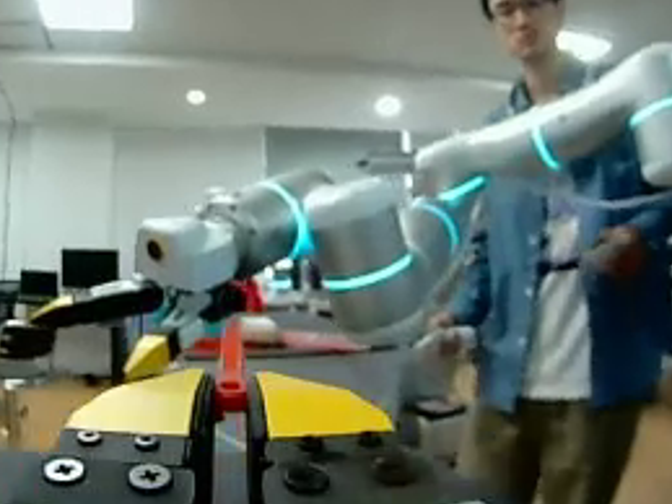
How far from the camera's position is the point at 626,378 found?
0.900 metres

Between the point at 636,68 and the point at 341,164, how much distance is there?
4.616 meters

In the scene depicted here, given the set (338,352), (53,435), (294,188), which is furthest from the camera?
(53,435)

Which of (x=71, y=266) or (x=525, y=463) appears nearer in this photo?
(x=525, y=463)

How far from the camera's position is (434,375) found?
285.1cm

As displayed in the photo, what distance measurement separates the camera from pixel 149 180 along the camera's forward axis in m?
4.789

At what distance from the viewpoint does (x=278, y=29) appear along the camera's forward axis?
139.56 inches

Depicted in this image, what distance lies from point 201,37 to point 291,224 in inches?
132.72

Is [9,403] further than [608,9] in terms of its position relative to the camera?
No

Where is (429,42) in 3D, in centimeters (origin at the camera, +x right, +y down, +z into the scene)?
(75.4, -155.5, 395.7)

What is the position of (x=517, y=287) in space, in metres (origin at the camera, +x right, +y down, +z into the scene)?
(0.352, 0.078, 1.029)

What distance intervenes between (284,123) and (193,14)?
78.48 inches

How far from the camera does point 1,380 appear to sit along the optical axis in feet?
6.480

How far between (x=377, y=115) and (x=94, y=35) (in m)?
2.758

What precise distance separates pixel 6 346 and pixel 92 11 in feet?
6.913

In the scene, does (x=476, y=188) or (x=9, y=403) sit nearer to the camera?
(x=476, y=188)

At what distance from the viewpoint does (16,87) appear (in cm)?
376.6

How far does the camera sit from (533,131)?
2.598ft

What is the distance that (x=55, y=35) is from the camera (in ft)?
10.368

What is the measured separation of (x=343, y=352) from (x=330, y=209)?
4.621 feet

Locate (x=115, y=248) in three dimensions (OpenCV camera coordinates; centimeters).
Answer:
(-198.8, 1.0, 473.3)

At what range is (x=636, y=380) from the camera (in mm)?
898

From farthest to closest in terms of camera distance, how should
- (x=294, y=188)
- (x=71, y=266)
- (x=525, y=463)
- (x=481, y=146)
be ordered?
(x=71, y=266), (x=525, y=463), (x=481, y=146), (x=294, y=188)
